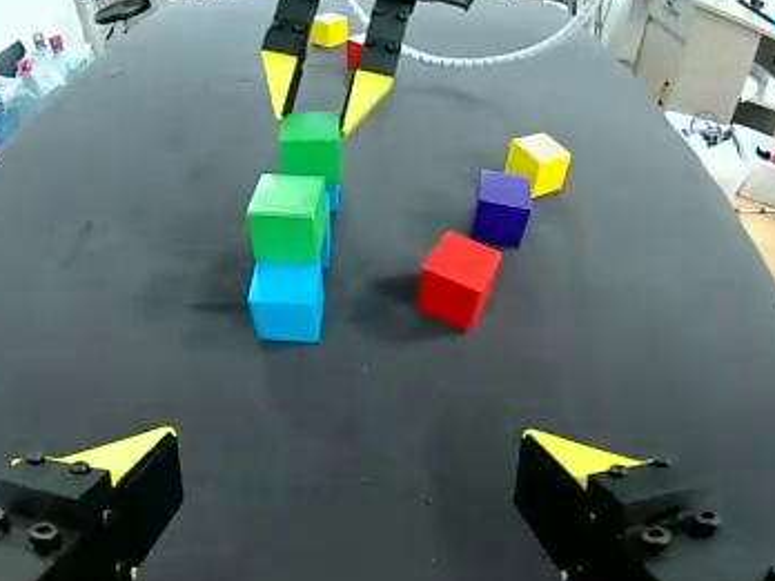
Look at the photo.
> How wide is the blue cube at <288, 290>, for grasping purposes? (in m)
0.033 m
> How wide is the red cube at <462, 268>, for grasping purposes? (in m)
0.033 m
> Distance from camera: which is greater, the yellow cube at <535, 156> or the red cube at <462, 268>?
the yellow cube
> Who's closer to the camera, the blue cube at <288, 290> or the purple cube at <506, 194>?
the blue cube
